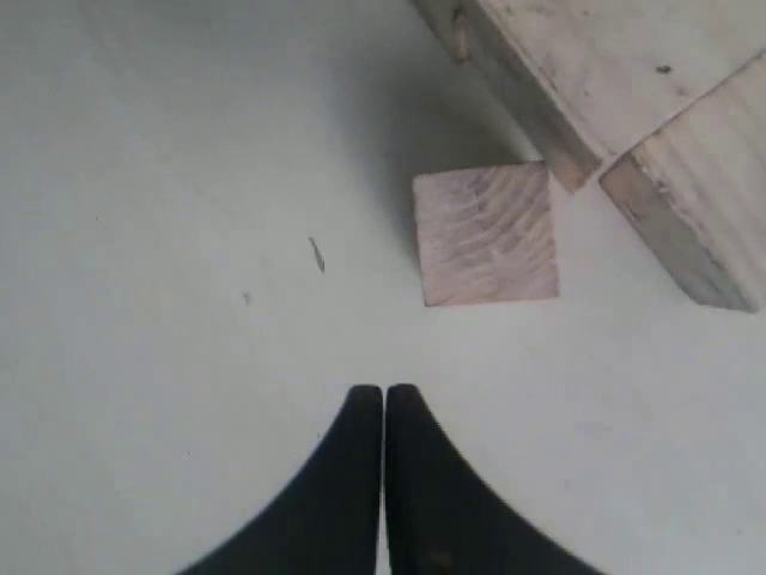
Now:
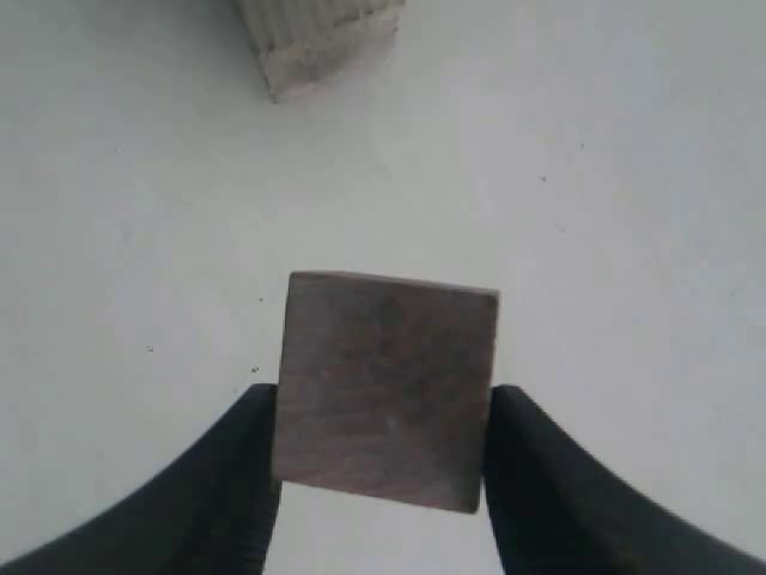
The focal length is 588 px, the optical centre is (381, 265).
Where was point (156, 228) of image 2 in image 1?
[594, 449]
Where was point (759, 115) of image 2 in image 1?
out of view
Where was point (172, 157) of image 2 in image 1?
[592, 367]
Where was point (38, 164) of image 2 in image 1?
[456, 402]
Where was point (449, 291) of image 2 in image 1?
moved
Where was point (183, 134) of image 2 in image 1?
[598, 340]
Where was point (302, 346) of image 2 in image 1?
moved
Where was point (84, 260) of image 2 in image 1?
[527, 496]
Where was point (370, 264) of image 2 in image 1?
out of view
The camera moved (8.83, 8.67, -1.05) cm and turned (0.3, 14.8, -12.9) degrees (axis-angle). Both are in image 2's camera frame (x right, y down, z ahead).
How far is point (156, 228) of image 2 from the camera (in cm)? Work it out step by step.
In image 1: (594, 449)
Lens distortion: small
Corrected for the turn = (594, 449) rotated by (-0.3, -14.8, 12.9) degrees = (391, 468)
Disparity in y = 468 - 228 = 240 px
Pixels from centre = 468 - 265 = 203 px
Depth = (focal length * move down - pixels from centre * move ahead) / disparity = (588 * 8.67 - 203 * (-1.05)) / 240 = (5097.96 - (-213.15)) / 240 = 5311.11 / 240 = 22.1 cm
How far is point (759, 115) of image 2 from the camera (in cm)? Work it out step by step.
In image 1: out of view, so can't triangulate
Depth by eye ≈ 24.0 cm
